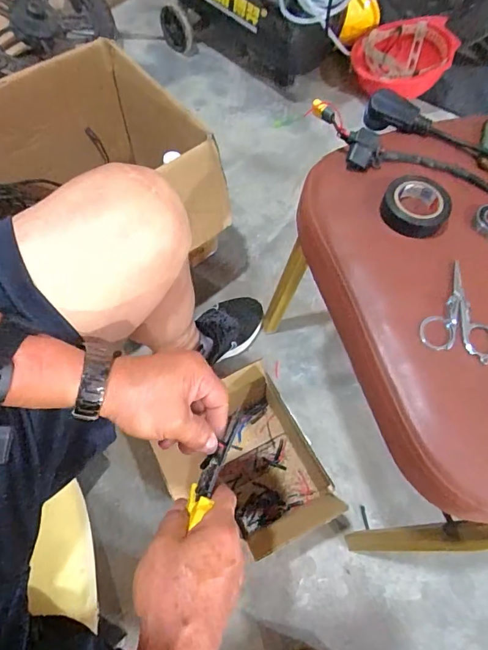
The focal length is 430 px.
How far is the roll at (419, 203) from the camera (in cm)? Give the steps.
Endpoints: (379, 207), (451, 207)
True size ≈ 6.6 cm
Apparent size = 451 − 379 = 72 px
Depth = focal length × true size ÷ apparent size = 430 × 6.6 ÷ 72 = 39.4 cm
